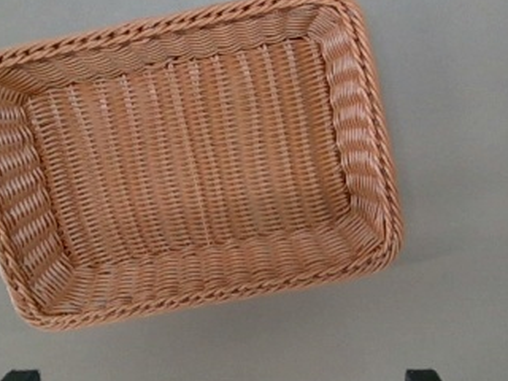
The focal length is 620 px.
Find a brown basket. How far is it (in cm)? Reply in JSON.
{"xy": [186, 159], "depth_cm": 56.2}
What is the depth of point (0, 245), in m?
0.514
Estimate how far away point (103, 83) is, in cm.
55.1
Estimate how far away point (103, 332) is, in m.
0.591
